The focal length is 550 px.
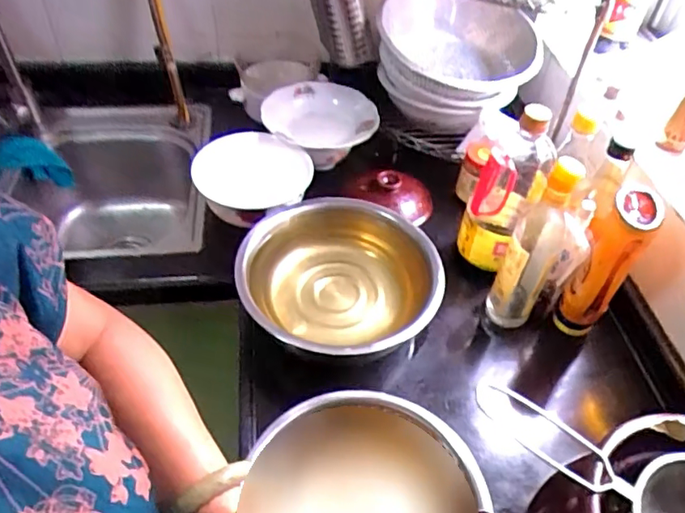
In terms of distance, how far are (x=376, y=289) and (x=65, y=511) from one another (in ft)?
1.93

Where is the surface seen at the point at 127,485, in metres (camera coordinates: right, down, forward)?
(-0.095, 0.102, 0.245)

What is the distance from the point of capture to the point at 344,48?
1.02 meters

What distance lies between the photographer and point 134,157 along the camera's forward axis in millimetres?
1157

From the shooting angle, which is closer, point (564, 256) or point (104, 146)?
point (564, 256)

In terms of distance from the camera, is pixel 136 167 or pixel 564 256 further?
pixel 136 167

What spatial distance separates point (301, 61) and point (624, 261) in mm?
796

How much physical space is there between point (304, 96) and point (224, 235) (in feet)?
1.09

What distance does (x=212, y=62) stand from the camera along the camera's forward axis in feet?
4.20

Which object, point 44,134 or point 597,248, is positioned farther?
point 44,134

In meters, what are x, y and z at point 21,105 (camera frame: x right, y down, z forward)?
(-0.624, -0.294, 1.077)

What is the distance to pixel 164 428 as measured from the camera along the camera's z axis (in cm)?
37.1

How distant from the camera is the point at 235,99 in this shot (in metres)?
1.13

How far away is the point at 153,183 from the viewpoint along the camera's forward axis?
3.851 ft

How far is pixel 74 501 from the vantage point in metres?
0.22

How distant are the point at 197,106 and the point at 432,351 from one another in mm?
794

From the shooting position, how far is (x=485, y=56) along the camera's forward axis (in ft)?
3.31

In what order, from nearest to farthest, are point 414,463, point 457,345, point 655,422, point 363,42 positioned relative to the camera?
point 655,422
point 414,463
point 457,345
point 363,42

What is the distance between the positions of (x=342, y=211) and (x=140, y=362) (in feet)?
1.57

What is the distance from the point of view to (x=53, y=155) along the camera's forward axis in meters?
1.12

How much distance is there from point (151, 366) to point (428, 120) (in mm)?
736

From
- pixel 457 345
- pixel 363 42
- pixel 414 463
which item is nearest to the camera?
pixel 414 463

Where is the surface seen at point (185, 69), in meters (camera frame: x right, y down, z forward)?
(-0.344, -0.411, 1.214)
